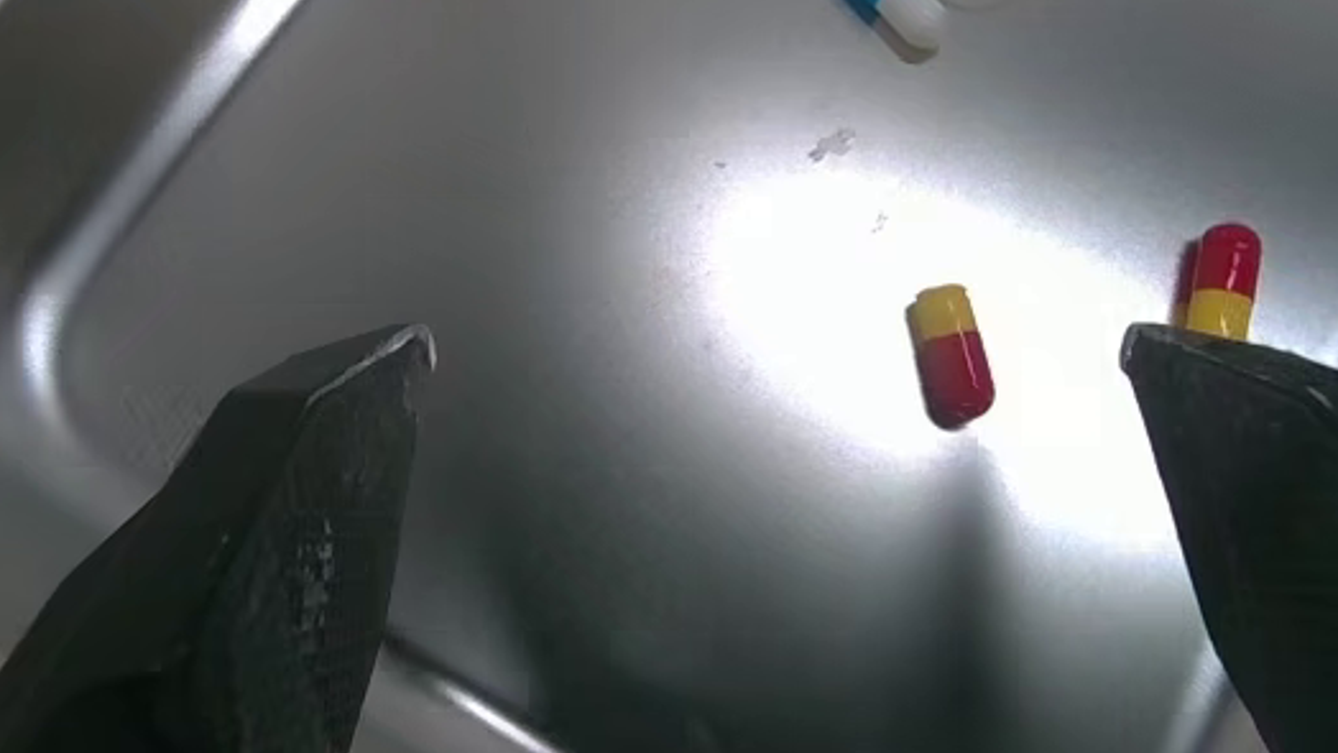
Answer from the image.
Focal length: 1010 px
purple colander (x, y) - Can't see any purple colander
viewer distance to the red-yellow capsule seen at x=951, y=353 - 0.132m
